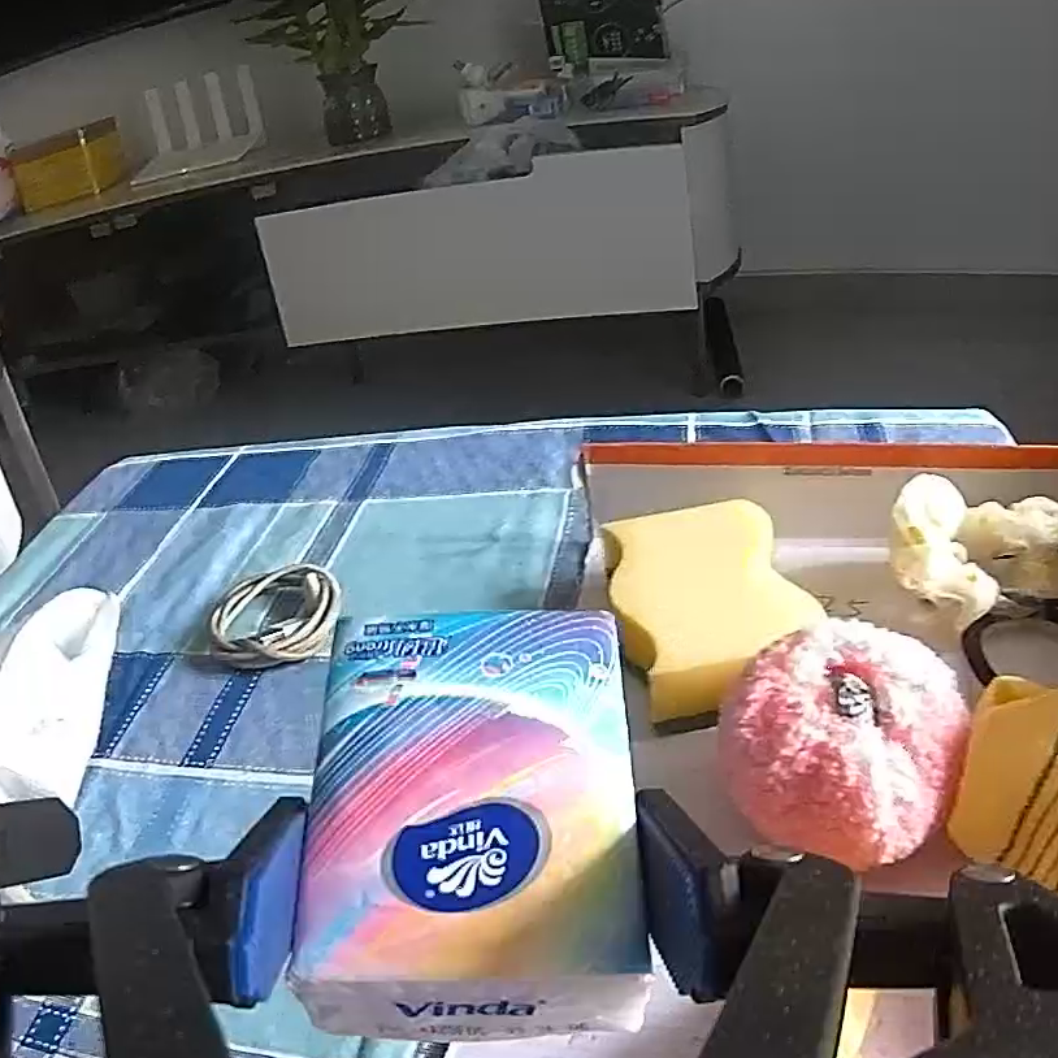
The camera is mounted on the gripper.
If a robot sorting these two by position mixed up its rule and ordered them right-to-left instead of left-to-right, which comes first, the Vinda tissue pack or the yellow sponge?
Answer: The yellow sponge
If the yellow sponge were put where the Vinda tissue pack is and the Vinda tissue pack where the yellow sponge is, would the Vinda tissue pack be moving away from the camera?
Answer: Yes
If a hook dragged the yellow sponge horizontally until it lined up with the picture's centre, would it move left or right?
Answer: Left
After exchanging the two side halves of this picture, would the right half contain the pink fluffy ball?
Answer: No
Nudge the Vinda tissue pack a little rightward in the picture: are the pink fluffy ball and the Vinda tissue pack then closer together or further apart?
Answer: Closer together
